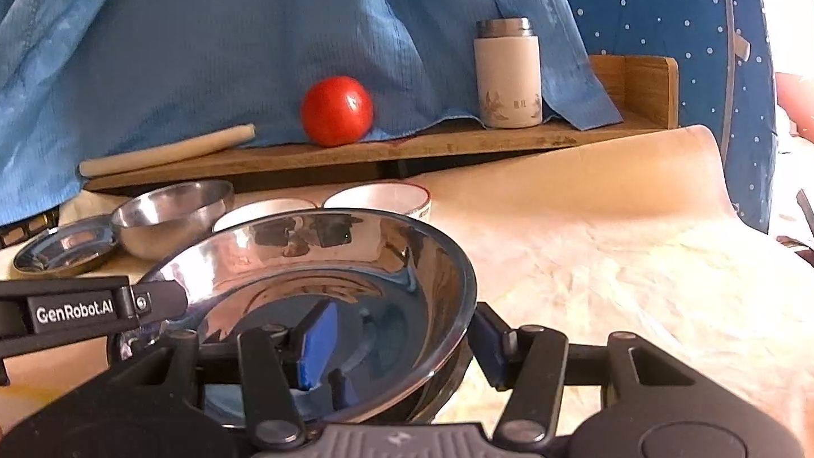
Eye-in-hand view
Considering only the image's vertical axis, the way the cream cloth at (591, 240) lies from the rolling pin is down.
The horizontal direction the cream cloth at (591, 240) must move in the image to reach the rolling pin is left.
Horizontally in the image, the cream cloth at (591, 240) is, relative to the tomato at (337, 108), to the right.
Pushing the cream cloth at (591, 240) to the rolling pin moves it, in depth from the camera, farther
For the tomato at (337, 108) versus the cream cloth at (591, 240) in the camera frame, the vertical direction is up.
